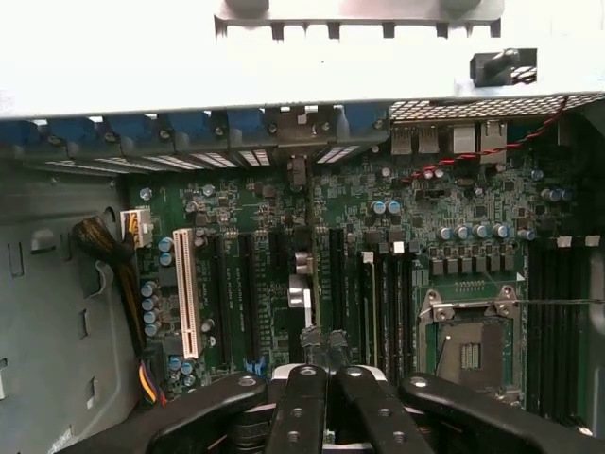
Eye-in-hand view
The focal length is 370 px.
the spot at x=428, y=323 z distance from camera (cm) = 26.7
the spot at x=263, y=17 range from camera (cm) = 25.7
camera range to the spot at x=338, y=13 (cm) = 25.9
measured depth of the spot at x=61, y=75 (cm) = 9.9
